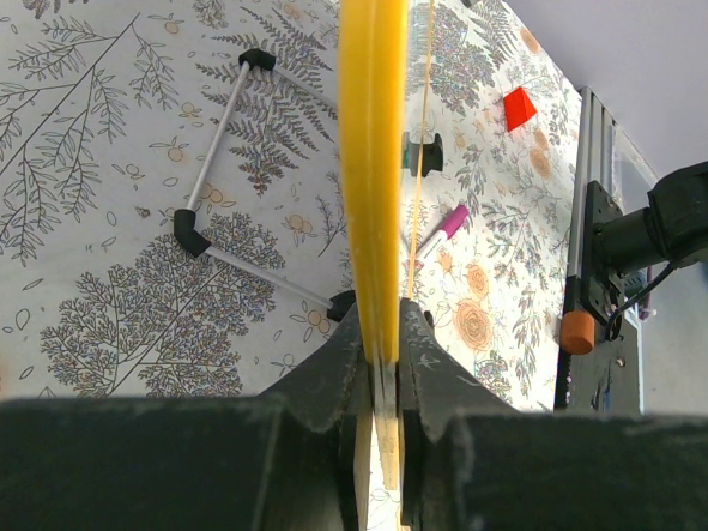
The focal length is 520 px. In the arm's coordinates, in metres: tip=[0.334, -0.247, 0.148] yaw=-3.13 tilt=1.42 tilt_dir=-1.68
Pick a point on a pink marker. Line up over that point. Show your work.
Pink marker: at (453, 222)
Spot straight below the gripper: (199, 398)
Error right in the picture ≈ 0.176 m
Error up in the picture ≈ 0.165 m
Picture right, in the arm's axes = (cos(yaw), sin(yaw)) = (cos(-3.13), sin(-3.13)) = (-1.000, -0.012)
Picture up, in the arm's axes = (-sin(yaw), cos(yaw)) = (0.012, -1.000)
Move = error right × picture right + error up × picture up = 0.176 × (-1.000, -0.012) + 0.165 × (0.012, -1.000) = (-0.174, -0.167) m
Goal = tip + move = (0.334, -0.247) + (-0.174, -0.167) = (0.160, -0.414) m
Length of the move = √((-0.174)² + (-0.167)²) = 0.241 m
Lined up already (within 0.02 m)? 0.241 ≥ 0.02, so no
